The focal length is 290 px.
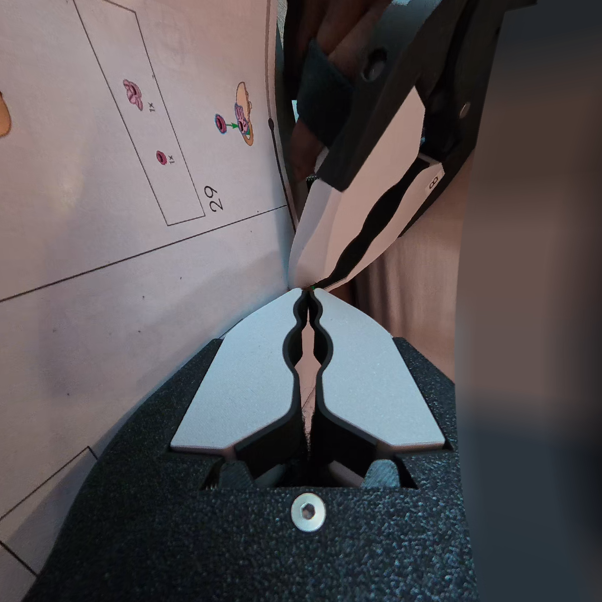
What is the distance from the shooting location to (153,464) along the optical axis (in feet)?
0.199

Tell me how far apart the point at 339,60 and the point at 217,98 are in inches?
1.91

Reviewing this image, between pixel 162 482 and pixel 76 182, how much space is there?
6.9 centimetres

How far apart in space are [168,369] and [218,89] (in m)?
0.104

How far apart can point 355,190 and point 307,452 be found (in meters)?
0.133

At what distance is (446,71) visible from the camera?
0.102m

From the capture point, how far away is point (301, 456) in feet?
0.482

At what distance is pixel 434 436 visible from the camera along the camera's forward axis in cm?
6.3

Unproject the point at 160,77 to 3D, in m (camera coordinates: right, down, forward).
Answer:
(-0.042, -0.067, 0.091)

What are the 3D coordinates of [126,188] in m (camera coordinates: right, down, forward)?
(-0.046, -0.030, 0.080)

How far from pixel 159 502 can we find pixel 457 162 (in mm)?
181

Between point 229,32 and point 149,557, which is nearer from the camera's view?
point 149,557

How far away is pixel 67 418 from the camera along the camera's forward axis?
0.064 metres

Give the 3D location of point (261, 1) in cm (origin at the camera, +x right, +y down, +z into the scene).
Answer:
(-1.7, -13.7, 14.0)

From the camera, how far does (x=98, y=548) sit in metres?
0.048

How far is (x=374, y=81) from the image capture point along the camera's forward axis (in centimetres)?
9.2

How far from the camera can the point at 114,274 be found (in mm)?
75

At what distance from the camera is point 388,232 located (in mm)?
151

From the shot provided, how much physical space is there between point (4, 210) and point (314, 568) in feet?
0.275

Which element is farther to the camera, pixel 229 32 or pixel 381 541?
pixel 229 32
